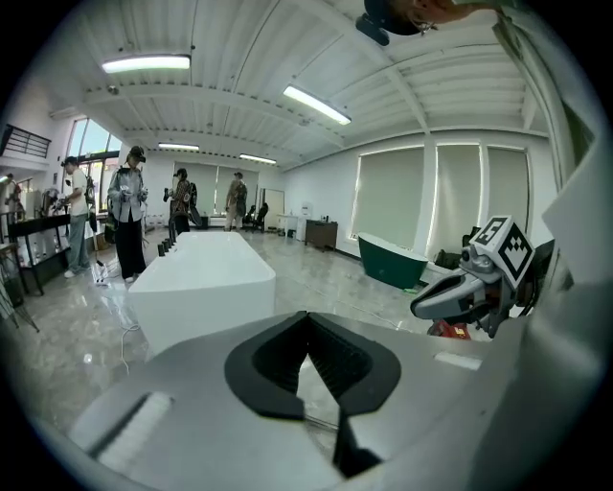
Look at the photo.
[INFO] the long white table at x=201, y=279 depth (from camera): 0.65 meters.
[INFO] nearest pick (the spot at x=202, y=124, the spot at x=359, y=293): The spot at x=359, y=293.
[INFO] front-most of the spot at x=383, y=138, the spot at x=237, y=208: The spot at x=383, y=138.
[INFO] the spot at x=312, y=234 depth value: 4.20 meters.
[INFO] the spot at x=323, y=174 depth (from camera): 4.13 meters.
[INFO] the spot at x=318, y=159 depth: 4.23 meters.
